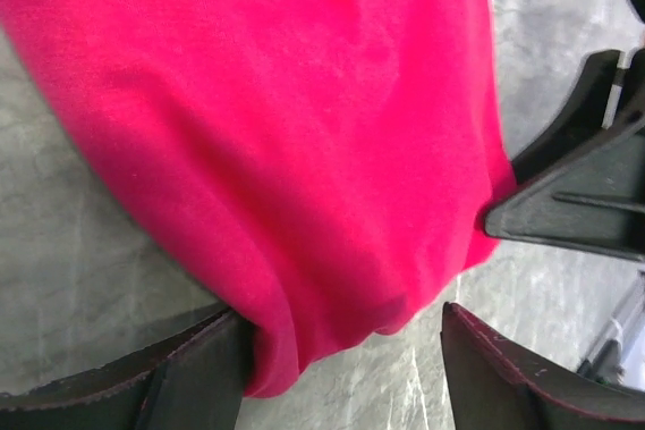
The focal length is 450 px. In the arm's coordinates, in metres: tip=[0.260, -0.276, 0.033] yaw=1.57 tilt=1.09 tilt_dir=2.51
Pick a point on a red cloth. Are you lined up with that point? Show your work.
Red cloth: pixel (298, 134)
Going straight down, the gripper lands at: (322, 305)
Error right in the image: about -0.015 m
Error up in the image: about 0.056 m
Image right, in the arm's axes = (cos(yaw), sin(yaw)) = (cos(1.57), sin(1.57)) = (0.001, 1.000)
Image up, in the arm's axes = (-sin(yaw), cos(yaw)) = (-1.000, 0.001)
Move = error right * image right + error up * image up = -0.015 * (0.001, 1.000) + 0.056 * (-1.000, 0.001) = (-0.056, -0.015) m
New position = tip + move = (0.260, -0.276) + (-0.056, -0.015) = (0.204, -0.291) m
Length of the move = sqrt((-0.056)^2 + (-0.015)^2) = 0.058 m
Lined up (within 0.02 m)? 0.058 >= 0.02, so no
